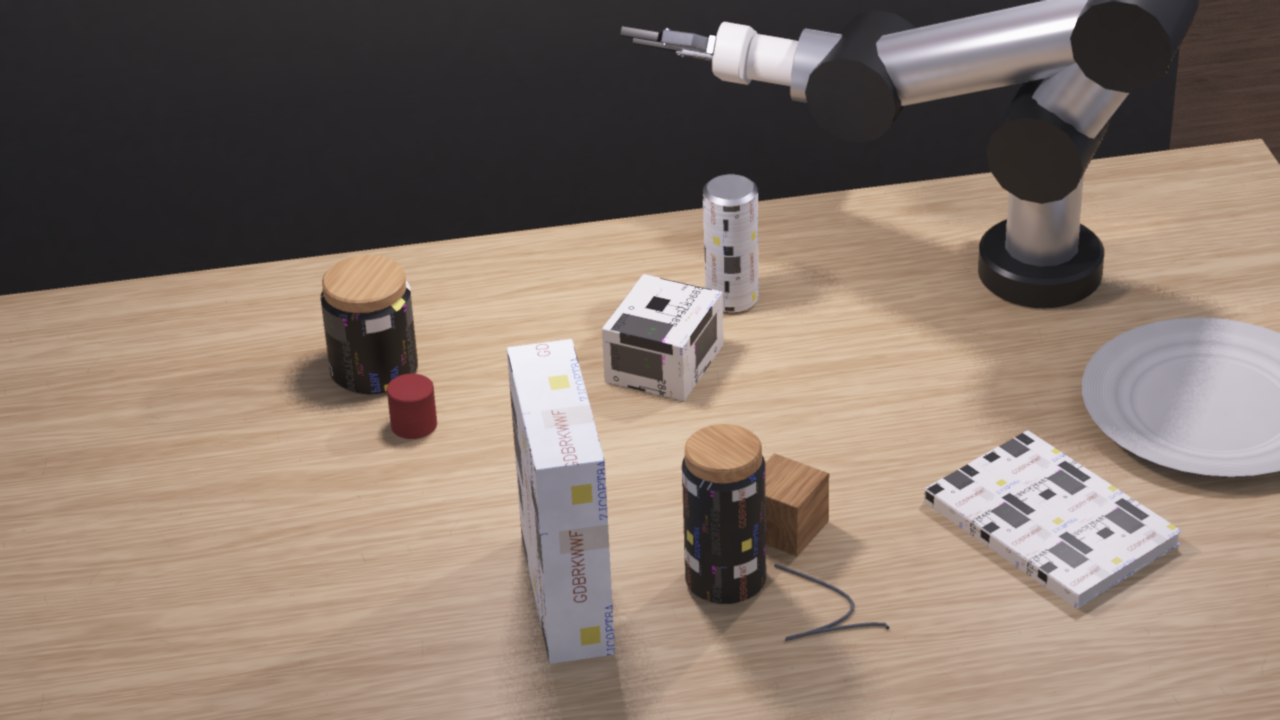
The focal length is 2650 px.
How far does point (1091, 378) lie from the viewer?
8.176 ft

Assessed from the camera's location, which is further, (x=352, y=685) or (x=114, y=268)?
(x=114, y=268)

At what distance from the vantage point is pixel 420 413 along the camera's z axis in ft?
8.075

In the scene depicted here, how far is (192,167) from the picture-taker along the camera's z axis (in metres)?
2.970

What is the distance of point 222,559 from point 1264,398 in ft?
3.192

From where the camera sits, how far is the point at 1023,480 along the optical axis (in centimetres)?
237.4

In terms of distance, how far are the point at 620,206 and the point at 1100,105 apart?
0.768m

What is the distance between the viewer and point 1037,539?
90.87 inches

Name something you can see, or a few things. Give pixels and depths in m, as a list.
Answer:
- cylinder [412, 406]: 2.454 m

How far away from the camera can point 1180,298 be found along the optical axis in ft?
8.587

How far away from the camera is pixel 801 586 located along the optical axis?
90.27 inches

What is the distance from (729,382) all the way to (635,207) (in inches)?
24.16

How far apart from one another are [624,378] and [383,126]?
602 mm

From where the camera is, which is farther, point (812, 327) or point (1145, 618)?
point (812, 327)

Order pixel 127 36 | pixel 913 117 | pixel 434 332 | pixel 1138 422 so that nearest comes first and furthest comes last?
pixel 1138 422 → pixel 434 332 → pixel 127 36 → pixel 913 117

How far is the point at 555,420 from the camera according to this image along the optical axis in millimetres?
2150

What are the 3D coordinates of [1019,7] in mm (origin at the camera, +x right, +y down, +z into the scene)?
(360, -335, 2514)

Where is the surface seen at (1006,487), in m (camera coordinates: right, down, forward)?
(0.327, 0.114, 2.367)
